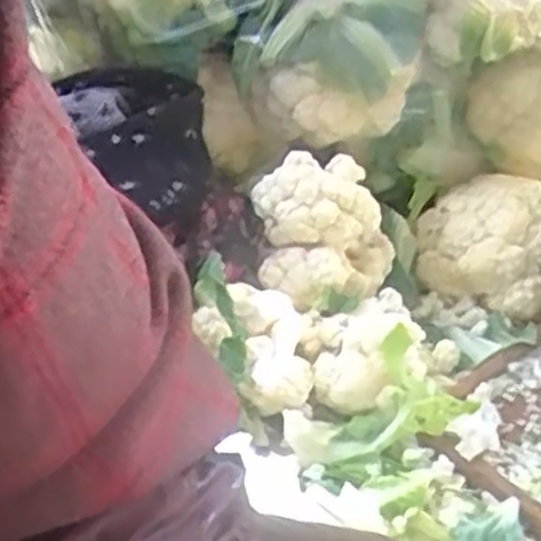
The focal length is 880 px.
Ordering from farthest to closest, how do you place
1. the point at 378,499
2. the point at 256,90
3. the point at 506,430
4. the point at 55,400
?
the point at 256,90 > the point at 506,430 > the point at 378,499 > the point at 55,400

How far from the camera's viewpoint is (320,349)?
2.198 feet

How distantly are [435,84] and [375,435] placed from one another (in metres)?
0.280

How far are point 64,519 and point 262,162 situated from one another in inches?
20.93

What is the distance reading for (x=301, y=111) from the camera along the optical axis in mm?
720

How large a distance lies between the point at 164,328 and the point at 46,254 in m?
0.073

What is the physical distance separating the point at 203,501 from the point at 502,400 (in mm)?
414

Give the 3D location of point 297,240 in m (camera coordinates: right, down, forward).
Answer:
(0.021, -0.023, 0.693)

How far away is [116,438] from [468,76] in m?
0.499

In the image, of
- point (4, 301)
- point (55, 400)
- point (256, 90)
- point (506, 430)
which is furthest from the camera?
point (256, 90)

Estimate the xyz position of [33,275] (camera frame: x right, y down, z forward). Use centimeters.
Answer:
(-6.7, 0.1, 25.0)

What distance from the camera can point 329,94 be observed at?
2.303 feet

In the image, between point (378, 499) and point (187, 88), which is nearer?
point (378, 499)

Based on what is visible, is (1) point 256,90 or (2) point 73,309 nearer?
(2) point 73,309

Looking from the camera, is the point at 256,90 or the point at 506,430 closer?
the point at 506,430

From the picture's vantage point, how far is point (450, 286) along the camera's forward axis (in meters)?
0.749

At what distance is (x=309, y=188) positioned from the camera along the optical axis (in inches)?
26.84

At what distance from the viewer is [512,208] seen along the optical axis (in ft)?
2.338

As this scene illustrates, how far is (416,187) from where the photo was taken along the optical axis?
76.8 centimetres

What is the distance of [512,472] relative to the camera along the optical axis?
2.027ft

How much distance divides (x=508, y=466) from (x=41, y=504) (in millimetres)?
422

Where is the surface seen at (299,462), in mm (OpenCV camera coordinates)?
(20, 135, 611)

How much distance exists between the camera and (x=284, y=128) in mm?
748
